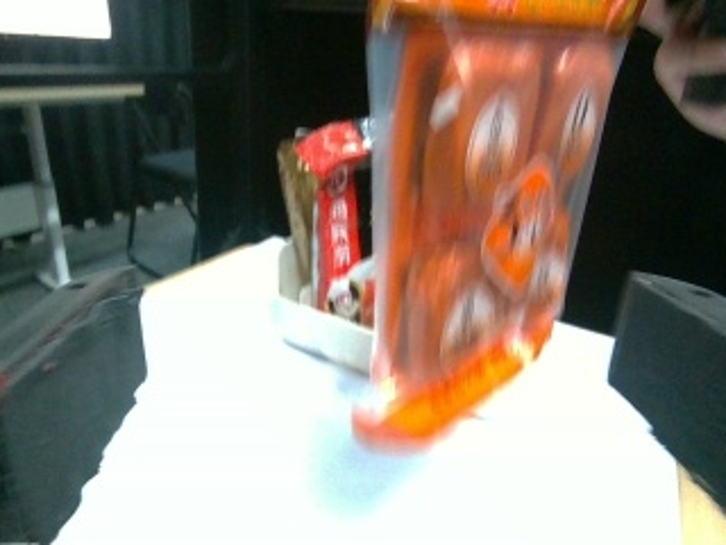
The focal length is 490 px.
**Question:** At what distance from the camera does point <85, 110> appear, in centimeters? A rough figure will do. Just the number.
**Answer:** 205

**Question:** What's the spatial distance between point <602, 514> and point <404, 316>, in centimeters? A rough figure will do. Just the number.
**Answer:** 21

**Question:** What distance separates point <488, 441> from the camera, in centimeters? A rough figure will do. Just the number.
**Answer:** 38

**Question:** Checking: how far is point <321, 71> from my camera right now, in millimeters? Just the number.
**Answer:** 1353

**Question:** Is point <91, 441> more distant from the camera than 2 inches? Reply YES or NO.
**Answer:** YES

